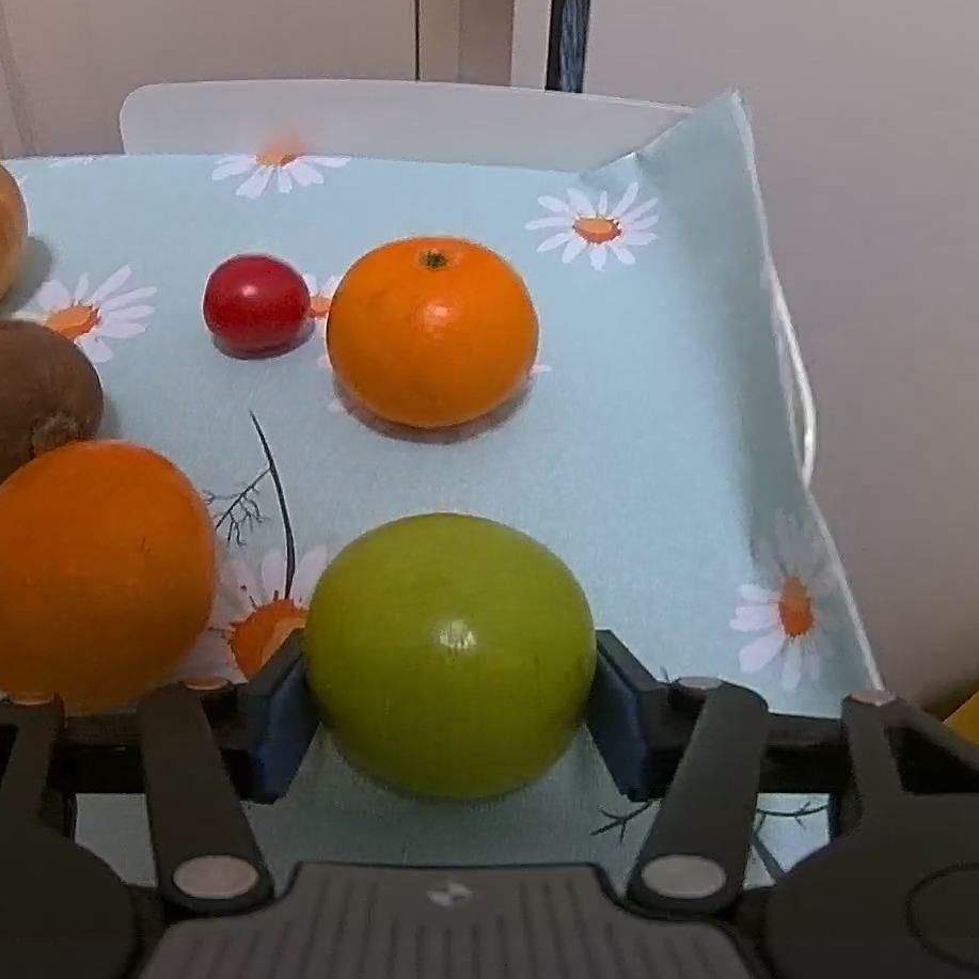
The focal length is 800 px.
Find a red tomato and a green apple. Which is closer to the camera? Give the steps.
Red tomato: at (254, 295), depth ≈ 23.2 cm
Green apple: at (449, 637), depth ≈ 11.1 cm
Depths: 11.1 < 23.2
Closer to the camera: green apple
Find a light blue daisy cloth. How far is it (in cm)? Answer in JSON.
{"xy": [651, 454], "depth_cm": 21.6}
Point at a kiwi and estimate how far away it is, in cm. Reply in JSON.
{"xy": [17, 391], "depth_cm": 18.8}
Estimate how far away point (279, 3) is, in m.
1.07
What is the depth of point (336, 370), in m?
0.22
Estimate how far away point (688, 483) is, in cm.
20.8
